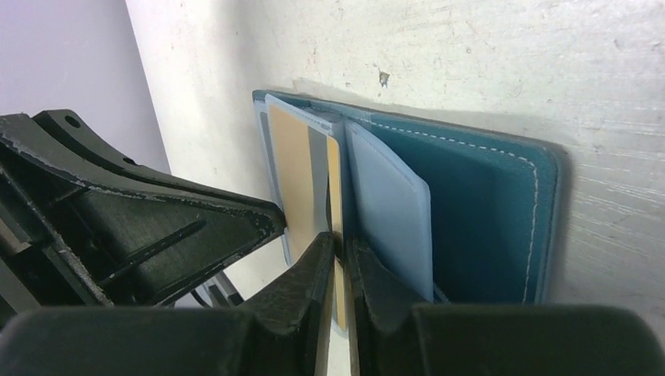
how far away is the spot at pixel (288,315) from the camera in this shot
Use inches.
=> 2.9 inches
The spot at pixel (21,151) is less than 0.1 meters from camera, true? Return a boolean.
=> false
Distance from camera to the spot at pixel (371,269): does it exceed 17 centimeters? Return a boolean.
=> false
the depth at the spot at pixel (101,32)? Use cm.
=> 55.9 centimeters
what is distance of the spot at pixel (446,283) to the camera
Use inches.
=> 4.6 inches
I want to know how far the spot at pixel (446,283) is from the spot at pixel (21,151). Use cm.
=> 16.4 centimeters
